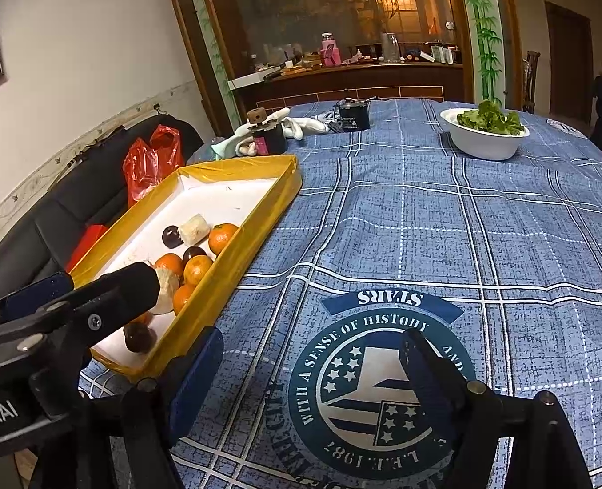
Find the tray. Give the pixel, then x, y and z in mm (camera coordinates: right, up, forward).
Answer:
[234, 256], at (-57, -10, 230)

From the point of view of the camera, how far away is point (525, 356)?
123mm

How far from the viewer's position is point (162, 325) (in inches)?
8.63

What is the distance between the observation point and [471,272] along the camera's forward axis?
191 millimetres

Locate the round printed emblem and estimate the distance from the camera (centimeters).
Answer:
(380,394), 14.0 centimeters

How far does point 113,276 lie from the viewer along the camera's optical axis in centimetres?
7.8

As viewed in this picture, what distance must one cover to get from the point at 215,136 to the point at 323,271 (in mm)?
1865

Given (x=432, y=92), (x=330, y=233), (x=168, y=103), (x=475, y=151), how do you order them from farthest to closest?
(x=168, y=103)
(x=432, y=92)
(x=475, y=151)
(x=330, y=233)

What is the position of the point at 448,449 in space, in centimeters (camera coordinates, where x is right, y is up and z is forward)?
(8.0, -11.1, 10.0)

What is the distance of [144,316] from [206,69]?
172.9 cm

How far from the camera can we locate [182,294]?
0.20m

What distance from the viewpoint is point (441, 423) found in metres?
0.06

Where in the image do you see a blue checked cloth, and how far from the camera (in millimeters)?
(514, 238), 203 millimeters

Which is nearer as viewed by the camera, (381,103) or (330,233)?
(330,233)

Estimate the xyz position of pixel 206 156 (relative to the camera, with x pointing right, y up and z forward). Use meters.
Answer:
(-0.419, 0.393, 1.120)

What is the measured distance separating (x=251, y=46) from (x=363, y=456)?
1810 mm

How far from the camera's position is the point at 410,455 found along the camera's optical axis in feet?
0.35

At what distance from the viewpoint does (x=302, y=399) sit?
0.483 ft

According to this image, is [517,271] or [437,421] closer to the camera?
[437,421]

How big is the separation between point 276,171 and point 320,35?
1280 mm
